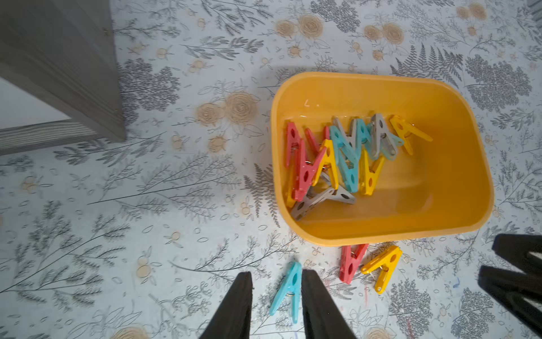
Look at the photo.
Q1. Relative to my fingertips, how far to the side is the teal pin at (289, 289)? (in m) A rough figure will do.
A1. Right: 0.02 metres.

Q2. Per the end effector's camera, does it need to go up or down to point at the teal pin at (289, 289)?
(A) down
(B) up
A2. A

